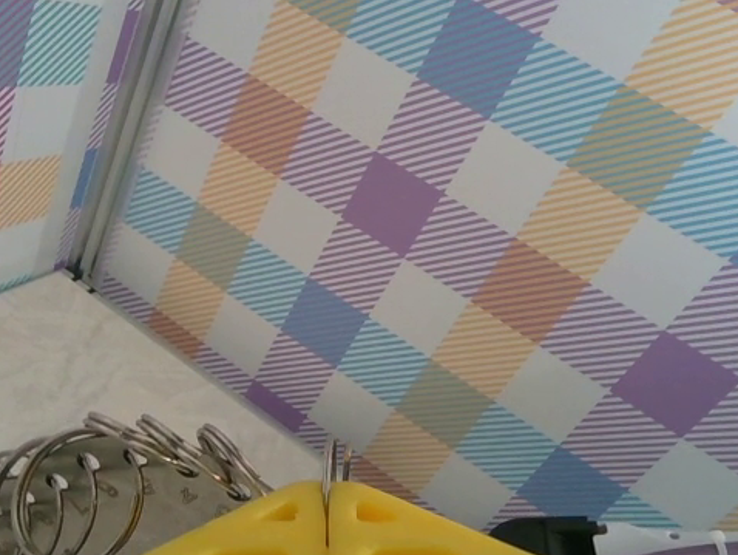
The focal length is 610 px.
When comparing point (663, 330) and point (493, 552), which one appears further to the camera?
point (663, 330)

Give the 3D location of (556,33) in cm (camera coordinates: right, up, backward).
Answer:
(17.6, 22.9, -58.5)

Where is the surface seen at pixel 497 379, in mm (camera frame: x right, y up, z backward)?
(148, -118, -710)

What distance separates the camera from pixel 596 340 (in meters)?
0.662

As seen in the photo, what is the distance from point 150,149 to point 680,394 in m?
0.679

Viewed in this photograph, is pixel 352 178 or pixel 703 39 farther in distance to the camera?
pixel 352 178

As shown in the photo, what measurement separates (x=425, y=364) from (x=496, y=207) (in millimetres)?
205

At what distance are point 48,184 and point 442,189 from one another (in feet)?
1.511

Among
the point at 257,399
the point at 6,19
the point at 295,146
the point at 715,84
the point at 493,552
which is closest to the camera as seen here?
the point at 493,552

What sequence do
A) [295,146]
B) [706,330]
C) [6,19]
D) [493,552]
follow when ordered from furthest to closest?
[295,146] → [706,330] → [6,19] → [493,552]

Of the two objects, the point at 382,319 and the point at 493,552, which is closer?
the point at 493,552

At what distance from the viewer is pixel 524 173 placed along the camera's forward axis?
24.92 inches

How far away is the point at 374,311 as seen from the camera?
733mm

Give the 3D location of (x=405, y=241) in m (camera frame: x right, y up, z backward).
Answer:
(0.040, 0.040, -0.695)

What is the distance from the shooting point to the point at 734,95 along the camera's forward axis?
0.558 metres

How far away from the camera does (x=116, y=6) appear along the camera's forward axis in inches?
24.99

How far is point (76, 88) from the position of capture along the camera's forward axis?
65.0cm

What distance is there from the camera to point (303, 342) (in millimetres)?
777

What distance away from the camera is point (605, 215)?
62.2 cm

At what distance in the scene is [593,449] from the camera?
2.293 ft

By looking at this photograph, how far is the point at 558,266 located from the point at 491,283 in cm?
7.1

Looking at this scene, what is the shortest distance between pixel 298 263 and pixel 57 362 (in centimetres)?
29.9

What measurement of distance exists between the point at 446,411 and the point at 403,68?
0.399 metres
